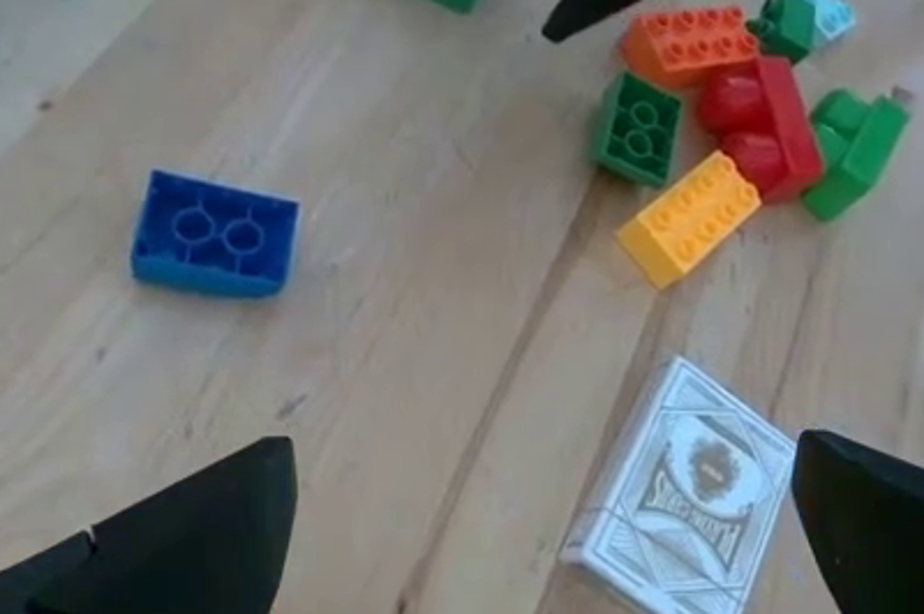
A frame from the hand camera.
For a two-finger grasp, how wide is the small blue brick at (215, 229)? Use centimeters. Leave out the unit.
5

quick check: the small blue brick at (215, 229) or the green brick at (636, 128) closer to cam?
small blue brick

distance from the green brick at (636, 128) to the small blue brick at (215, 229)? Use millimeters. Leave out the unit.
182

